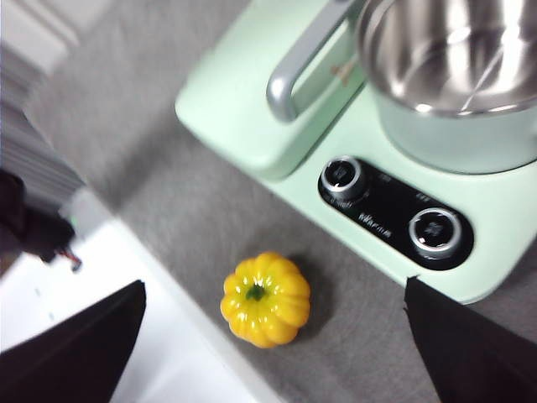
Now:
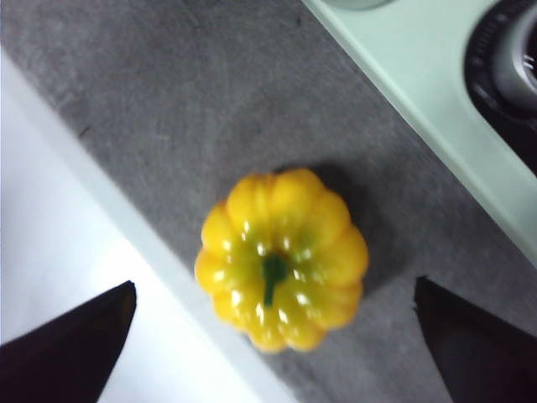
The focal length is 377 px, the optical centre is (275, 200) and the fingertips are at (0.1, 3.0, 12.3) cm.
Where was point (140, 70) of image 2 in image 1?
[201, 232]
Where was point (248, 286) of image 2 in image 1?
[245, 304]
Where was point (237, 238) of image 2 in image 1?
[239, 283]
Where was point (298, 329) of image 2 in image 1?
[272, 325]
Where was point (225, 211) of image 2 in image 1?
[234, 274]
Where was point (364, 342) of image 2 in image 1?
[327, 356]
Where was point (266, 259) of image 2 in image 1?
[252, 288]
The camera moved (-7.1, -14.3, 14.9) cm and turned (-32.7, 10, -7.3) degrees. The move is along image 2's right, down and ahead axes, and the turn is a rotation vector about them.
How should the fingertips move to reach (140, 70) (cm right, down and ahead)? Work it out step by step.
In image 1: (201, 232)
Lens distortion: small
Without the rotation = (201, 232) rotated by (32.7, -10, 7.3) degrees = (123, -22)
Parallax in y = -22 − 70 = -92 px
Pixels from centre = -22 − 200 = -222 px
Depth = (focal length × move down − pixels from centre × move ahead) / parallax = (377 × (-14.3) − (-222) × 14.9) / (-92) = (-5391.1 − (-3307.8)) / (-92) = -2083.3 / (-92) = 22.6 cm
Right of the camera = (x − centre x) × depth / focal length = (140 − 275) × 22.6 / 377 = -8.1 cm
Down from the camera = (y − centre y) × depth / focal length = (70 − 200) × 22.6 / 377 = -7.8 cm
Offset = (right, down, depth) − fingertips = (-8.1, -7.8, 22.6) − (0.1, 3.0, 12.3) = (-8.2, -10.8, 10.3) cm
Between the fingers? no
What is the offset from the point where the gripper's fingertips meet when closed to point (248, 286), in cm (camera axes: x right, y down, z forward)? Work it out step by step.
In image 1: (245, 304)
Lens distortion: small
Without the rotation = (245, 304) rotated by (32.7, -10, 7.3) degrees = (175, 73)
Parallax in y = 73 − 286 = -213 px
Pixels from centre = 73 − 200 = -127 px
Depth = (focal length × move down − pixels from centre × move ahead) / parallax = (377 × (-14.3) − (-127) × 14.9) / (-213) = (-5391.1 − (-1892.3)) / (-213) = -3498.8 / (-213) = 16.4 cm
Right of the camera = (x − centre x) × depth / focal length = (248 − 275) × 16.4 / 377 = -1.2 cm
Down from the camera = (y − centre y) × depth / focal length = (286 − 200) × 16.4 / 377 = 3.7 cm
Offset = (right, down, depth) − fingertips = (-1.2, 3.7, 16.4) − (0.1, 3.0, 12.3) = (-1.3, 0.7, 4.1) cm
Between the fingers? no
